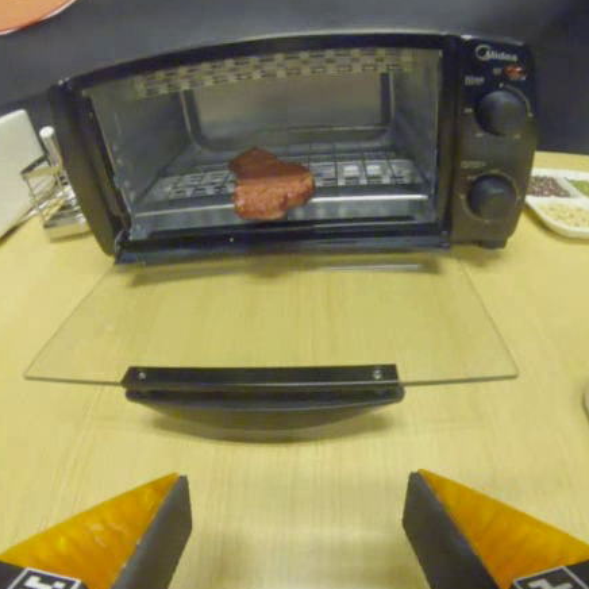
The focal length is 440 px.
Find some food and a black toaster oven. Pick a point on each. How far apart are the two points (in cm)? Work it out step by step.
Food: pixel (272, 183), depth ≈ 32.0 cm
Black toaster oven: pixel (404, 189), depth ≈ 34.5 cm
Offset across the image ≈ 10.9 cm
Depth offset = 34.5 − 32.0 = 2.5 cm
Straight-line distance = √(offset across the image² + depth offset²) = √(10.9² + 2.5²) = 11.2 cm
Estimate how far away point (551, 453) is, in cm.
18.7
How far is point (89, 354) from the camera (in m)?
0.276
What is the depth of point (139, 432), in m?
0.220
